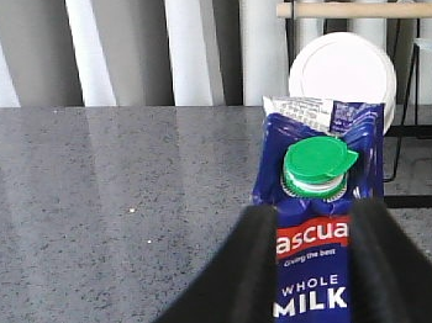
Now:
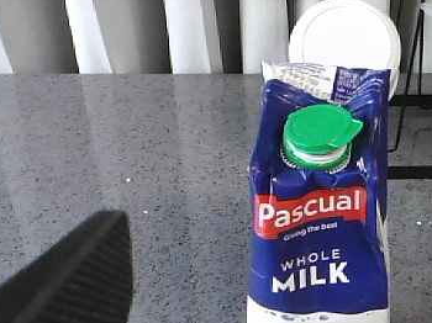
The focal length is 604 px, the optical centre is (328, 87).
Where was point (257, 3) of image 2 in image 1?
[258, 37]
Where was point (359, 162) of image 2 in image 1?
[355, 191]
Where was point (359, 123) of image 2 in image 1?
[355, 154]
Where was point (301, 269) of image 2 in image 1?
[301, 294]
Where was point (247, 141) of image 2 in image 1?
[248, 171]
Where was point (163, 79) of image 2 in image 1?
[166, 111]
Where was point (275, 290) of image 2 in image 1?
[276, 314]
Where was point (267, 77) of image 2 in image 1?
[268, 110]
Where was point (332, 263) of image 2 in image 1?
[330, 288]
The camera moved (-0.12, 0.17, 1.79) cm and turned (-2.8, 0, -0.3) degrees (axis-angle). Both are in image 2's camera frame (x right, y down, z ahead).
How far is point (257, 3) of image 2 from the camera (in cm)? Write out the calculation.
In image 1: (258, 37)
Lens distortion: small
Without the rotation = (258, 37) rotated by (2.8, 0, 0.3) degrees = (258, 7)
Parallax in y = 7 - 3 = 4 px, too small to triangulate
Depth by eye ≈ 65.0 cm
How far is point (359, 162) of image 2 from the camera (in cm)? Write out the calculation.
In image 1: (355, 191)
Lens distortion: small
Without the rotation = (355, 191) rotated by (2.8, 0, 0.3) degrees = (354, 161)
Parallax in x = 354 - 359 = -5 px, too small to triangulate
Depth by eye ≈ 25.9 cm
